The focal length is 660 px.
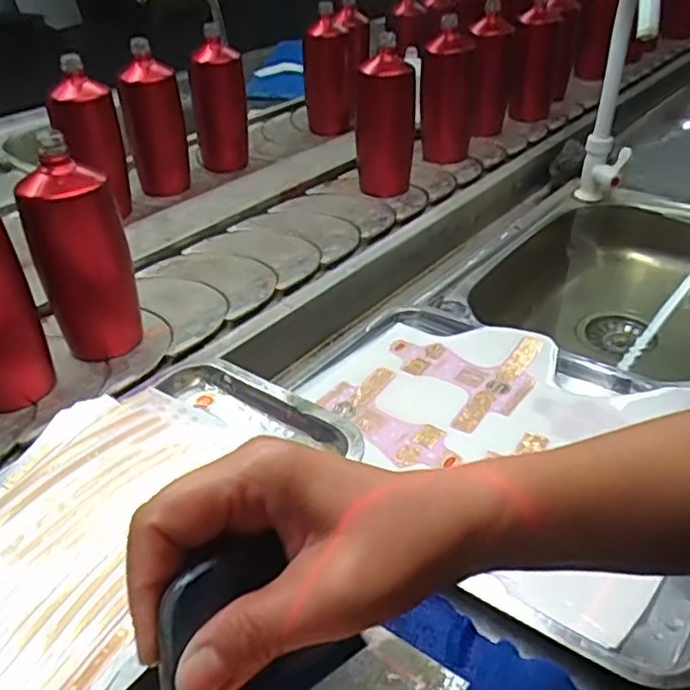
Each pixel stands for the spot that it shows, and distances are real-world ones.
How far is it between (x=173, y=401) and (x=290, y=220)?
17.49 inches

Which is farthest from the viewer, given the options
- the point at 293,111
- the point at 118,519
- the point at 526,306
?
the point at 293,111

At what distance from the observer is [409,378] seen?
2.076 ft

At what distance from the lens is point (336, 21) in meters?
1.25

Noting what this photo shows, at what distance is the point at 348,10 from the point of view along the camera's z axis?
1.28m

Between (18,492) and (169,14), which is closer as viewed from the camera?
(18,492)

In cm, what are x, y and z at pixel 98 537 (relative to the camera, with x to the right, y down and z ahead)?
(-16.4, 12.8, 43.7)

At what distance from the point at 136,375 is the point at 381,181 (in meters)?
0.54

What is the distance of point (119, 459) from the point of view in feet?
1.60

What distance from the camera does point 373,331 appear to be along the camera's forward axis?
0.69m

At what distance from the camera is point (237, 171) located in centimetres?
110.8

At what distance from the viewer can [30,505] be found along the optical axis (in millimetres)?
454

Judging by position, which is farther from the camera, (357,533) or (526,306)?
(526,306)

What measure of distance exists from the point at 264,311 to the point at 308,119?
26.46 inches

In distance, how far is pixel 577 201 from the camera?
100.1 centimetres

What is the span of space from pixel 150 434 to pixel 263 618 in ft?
1.09

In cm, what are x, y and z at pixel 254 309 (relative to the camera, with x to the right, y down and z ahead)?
(-9.8, -3.8, 71.4)

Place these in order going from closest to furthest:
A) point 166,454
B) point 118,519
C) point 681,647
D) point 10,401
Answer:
1. point 681,647
2. point 118,519
3. point 166,454
4. point 10,401

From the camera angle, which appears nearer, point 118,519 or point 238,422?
point 118,519

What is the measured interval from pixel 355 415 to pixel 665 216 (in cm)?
67.2

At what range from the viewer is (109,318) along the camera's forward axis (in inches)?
25.41

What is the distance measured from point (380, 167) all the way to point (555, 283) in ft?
1.10

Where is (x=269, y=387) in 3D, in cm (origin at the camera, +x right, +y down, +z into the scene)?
(-6.1, 3.4, 53.2)
